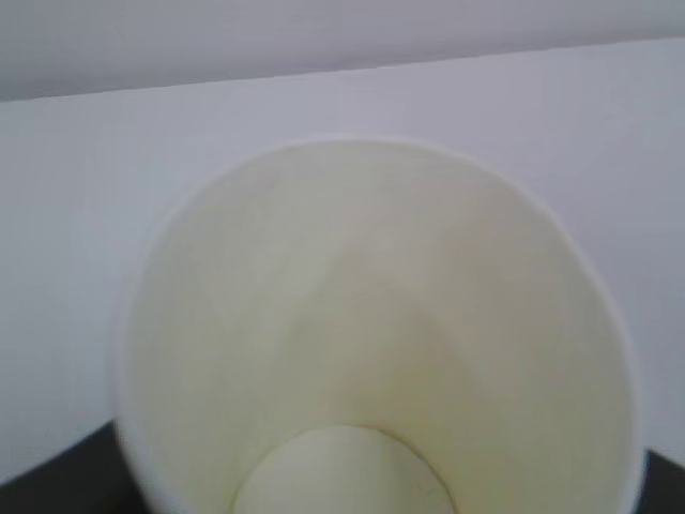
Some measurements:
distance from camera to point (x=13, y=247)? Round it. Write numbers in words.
nineteen centimetres
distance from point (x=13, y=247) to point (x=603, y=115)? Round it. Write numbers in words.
twenty-nine centimetres
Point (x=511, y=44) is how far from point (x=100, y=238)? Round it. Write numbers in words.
thirty-three centimetres
